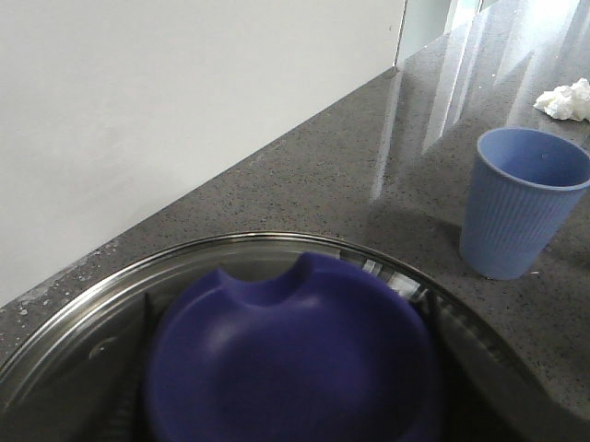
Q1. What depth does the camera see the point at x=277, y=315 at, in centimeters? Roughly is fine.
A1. 10 cm

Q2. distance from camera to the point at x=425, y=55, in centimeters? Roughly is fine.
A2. 74 cm

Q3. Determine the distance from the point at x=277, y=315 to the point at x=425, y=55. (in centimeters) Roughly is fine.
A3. 73 cm

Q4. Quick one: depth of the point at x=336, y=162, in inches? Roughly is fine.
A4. 20 in

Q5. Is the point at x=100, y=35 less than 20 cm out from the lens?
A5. Nope

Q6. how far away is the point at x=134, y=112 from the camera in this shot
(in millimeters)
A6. 369 mm

